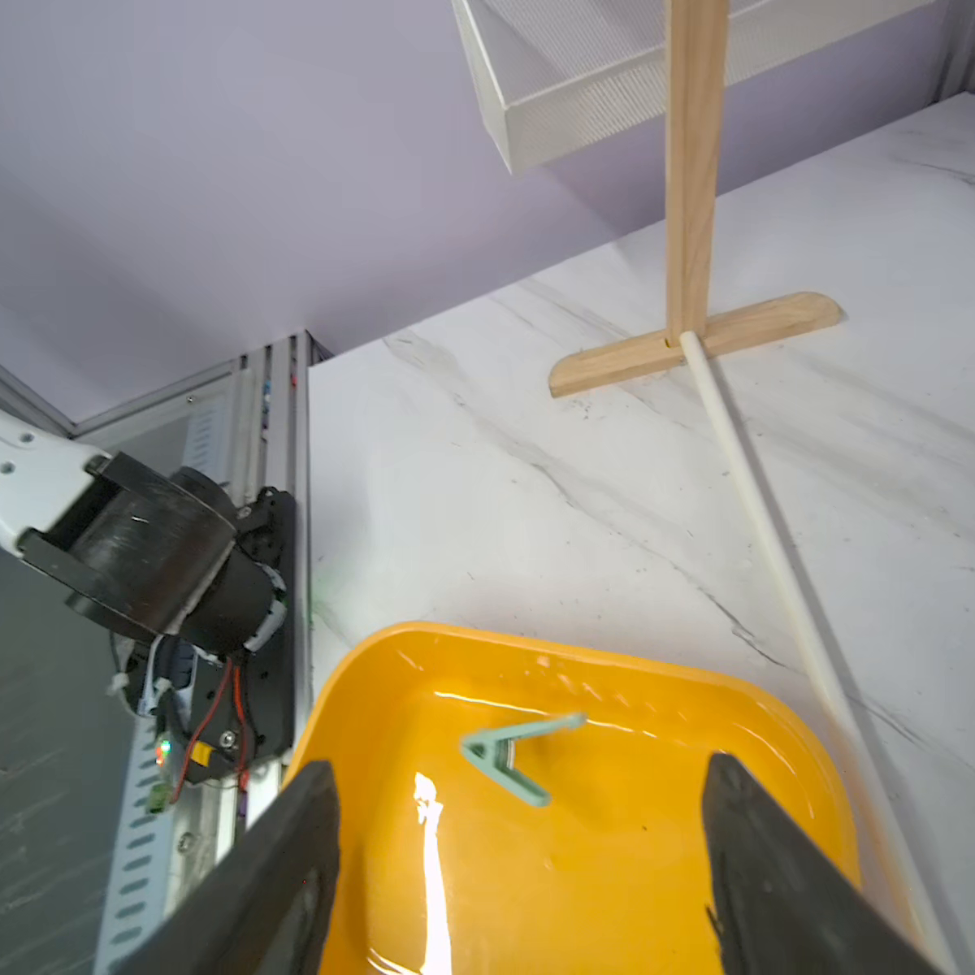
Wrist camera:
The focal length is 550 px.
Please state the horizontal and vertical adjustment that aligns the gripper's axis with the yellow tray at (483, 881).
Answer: left by 0.017 m, then down by 0.209 m
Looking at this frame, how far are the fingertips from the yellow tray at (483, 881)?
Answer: 0.232 m
